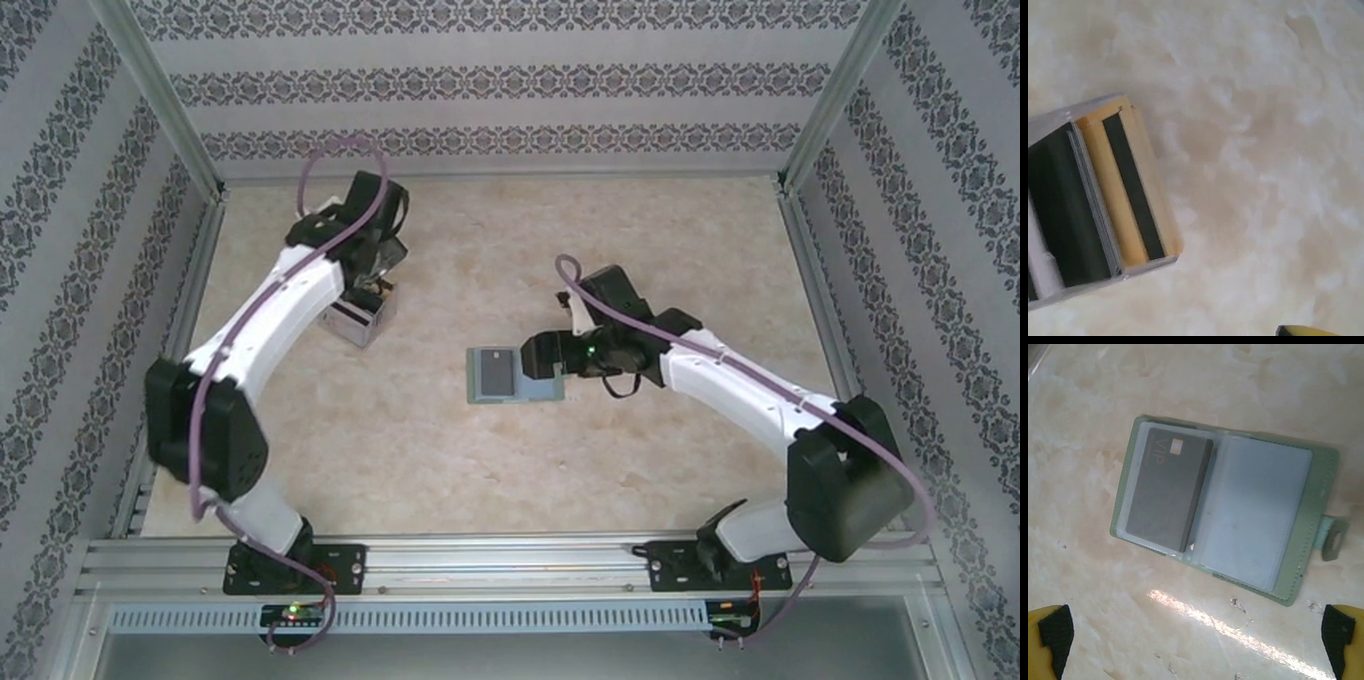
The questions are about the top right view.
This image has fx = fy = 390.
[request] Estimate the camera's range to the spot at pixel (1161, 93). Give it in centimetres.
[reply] 30.5 centimetres
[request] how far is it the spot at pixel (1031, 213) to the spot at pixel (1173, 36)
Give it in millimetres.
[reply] 184 millimetres
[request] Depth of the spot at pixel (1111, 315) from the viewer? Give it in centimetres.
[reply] 25.8 centimetres
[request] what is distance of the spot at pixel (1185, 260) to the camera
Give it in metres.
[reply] 0.285 metres
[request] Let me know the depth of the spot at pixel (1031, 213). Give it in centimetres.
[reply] 20.7 centimetres
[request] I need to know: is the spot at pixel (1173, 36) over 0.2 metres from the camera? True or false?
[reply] true
